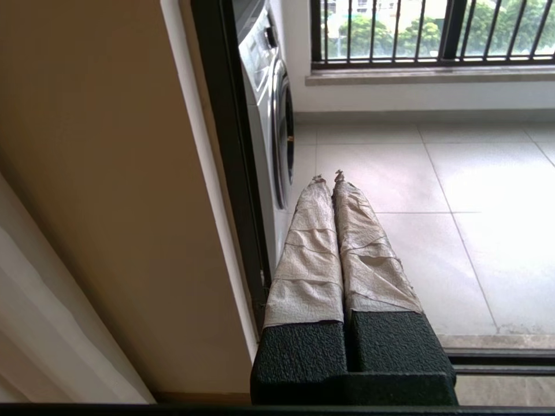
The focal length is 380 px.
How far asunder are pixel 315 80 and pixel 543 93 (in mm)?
1428

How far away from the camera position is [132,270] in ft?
2.425

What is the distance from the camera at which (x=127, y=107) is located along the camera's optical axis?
50.7 centimetres

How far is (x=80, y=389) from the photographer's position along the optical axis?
766mm

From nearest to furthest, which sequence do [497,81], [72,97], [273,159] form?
[72,97], [273,159], [497,81]

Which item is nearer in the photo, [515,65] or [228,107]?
[228,107]

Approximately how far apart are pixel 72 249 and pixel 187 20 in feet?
1.511

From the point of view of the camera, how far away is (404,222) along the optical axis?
1.761 m

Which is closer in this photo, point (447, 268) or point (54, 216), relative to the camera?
point (54, 216)

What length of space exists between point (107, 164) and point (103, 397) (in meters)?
0.550

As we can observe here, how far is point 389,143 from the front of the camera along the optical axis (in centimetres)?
222.2

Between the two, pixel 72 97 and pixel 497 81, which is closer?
pixel 72 97

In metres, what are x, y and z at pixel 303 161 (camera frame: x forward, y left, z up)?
(2.189, -0.153, 0.268)

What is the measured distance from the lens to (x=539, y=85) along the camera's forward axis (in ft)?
7.314

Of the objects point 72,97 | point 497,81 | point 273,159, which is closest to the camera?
point 72,97

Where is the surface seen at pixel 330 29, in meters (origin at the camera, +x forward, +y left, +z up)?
(2.351, -0.334, 1.117)

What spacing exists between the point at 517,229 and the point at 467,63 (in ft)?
4.058

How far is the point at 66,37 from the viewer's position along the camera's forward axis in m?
0.451

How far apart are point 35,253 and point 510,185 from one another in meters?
2.044

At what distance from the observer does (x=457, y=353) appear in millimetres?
1154

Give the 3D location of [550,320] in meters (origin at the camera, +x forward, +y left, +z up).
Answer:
(1.337, -1.016, -0.422)

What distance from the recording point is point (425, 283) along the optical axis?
148.8 cm

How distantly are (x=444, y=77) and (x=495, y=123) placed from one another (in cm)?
42.3
